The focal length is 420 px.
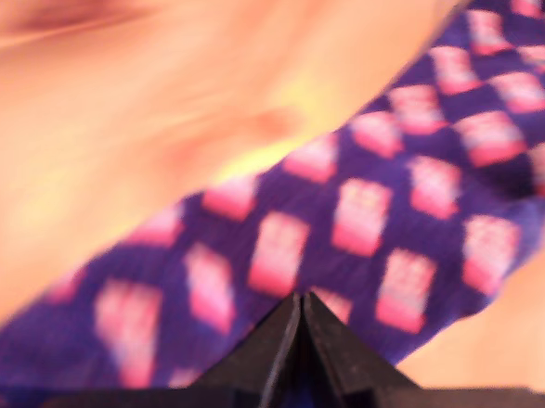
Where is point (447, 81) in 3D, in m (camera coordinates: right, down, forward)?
(0.077, -0.054, 0.184)

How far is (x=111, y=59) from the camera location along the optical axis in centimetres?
16.2

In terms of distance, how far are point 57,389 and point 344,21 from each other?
17.6 centimetres

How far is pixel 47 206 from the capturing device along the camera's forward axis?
13.9cm

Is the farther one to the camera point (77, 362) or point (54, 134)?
point (54, 134)

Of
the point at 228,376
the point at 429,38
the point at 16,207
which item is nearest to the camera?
the point at 228,376

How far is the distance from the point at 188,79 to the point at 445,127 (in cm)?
10.3

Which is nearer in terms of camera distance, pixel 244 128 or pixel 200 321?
pixel 200 321

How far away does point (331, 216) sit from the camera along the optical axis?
0.451 ft

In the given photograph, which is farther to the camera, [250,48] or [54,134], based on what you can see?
[250,48]

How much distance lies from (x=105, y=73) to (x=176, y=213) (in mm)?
64

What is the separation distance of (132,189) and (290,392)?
0.09 metres

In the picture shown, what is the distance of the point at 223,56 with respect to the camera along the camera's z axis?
0.17 metres

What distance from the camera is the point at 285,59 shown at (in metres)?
0.18

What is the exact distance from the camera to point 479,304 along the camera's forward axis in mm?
141

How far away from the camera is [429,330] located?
0.445 ft

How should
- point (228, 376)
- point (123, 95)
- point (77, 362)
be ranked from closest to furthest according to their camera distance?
point (228, 376), point (77, 362), point (123, 95)

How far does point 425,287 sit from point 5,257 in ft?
0.43

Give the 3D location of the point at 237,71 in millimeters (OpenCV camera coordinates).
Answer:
(-14, -53, 171)

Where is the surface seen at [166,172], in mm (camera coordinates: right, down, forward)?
(-37, -11, 151)

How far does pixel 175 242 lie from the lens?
0.434 ft

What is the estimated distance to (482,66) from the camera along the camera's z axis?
190 mm

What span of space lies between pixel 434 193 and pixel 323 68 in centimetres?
7.2
